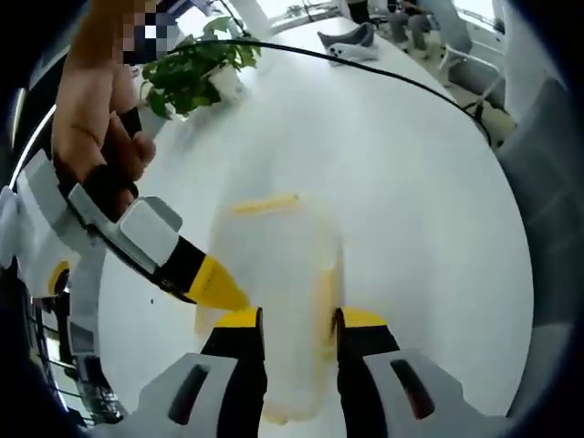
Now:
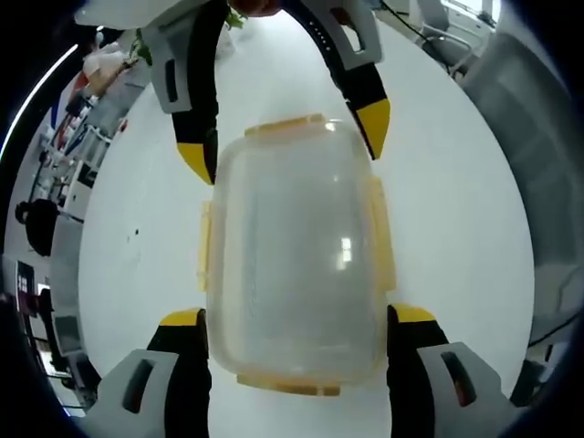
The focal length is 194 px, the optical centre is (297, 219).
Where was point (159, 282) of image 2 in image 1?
[173, 354]
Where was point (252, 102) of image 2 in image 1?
[254, 192]
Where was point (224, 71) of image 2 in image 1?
[233, 129]
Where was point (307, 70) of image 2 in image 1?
[317, 147]
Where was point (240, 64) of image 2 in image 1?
[249, 121]
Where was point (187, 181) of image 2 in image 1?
hidden
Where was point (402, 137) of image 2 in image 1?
[412, 271]
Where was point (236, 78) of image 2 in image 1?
[243, 144]
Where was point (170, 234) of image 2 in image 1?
[180, 320]
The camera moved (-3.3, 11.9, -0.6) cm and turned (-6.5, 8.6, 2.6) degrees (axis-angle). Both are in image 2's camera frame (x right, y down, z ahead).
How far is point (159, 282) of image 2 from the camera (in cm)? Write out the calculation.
Same point in image 1: (173, 354)
Lens distortion: too large to triangulate
Estimated depth ~ 20.7 cm
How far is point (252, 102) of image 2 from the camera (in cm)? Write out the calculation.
Same point in image 1: (254, 192)
Lens distortion: too large to triangulate
Estimated depth ~ 26.1 cm
